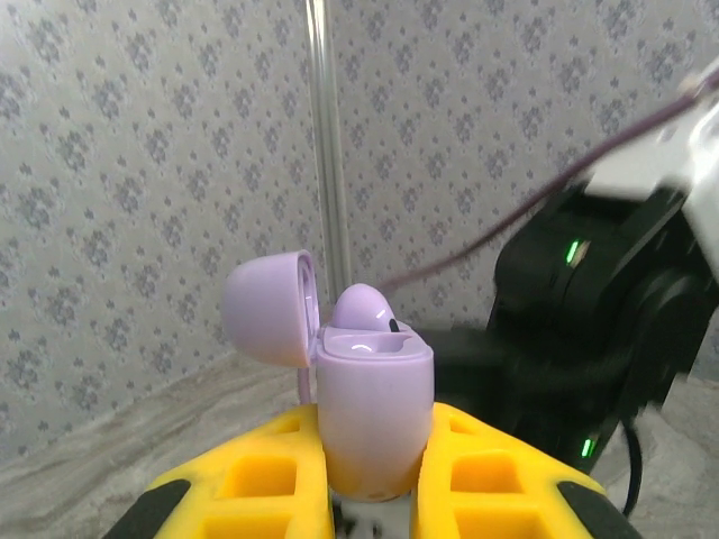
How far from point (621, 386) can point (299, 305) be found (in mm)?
155

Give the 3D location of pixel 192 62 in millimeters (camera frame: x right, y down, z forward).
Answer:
(-273, -330, 693)

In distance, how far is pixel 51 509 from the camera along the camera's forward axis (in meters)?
0.453

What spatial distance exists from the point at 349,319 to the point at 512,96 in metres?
0.735

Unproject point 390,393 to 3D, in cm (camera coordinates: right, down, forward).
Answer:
(0.4, 1.9, 6.8)

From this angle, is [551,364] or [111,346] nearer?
[551,364]

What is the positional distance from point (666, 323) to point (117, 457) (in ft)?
1.919

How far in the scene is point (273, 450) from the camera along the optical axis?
0.070 meters

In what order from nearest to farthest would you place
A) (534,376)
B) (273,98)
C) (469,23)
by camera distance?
(534,376) → (469,23) → (273,98)

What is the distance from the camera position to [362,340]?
8.1cm

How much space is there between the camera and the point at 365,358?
0.068 m

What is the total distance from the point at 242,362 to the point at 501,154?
0.567m

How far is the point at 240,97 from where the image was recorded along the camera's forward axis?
77.3cm

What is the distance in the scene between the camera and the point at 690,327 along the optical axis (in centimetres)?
17.0

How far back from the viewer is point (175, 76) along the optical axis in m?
0.673

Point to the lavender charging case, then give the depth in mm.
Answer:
[373,383], 67 mm

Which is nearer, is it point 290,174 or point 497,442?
point 497,442

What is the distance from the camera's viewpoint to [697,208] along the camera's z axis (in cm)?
17.4
